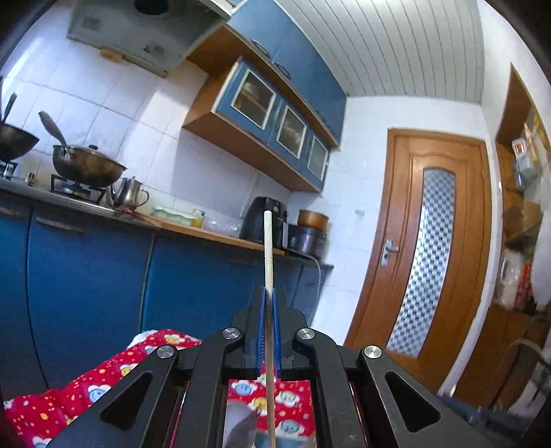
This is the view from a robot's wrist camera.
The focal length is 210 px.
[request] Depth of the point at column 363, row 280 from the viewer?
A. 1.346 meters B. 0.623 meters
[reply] A
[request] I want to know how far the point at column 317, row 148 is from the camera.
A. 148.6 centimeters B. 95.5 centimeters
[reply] A
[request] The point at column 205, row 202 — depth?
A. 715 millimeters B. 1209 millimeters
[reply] B
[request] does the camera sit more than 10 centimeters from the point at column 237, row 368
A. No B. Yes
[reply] A
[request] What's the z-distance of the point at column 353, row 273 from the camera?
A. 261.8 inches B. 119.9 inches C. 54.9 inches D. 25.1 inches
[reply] C
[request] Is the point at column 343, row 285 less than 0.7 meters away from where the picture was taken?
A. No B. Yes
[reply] A
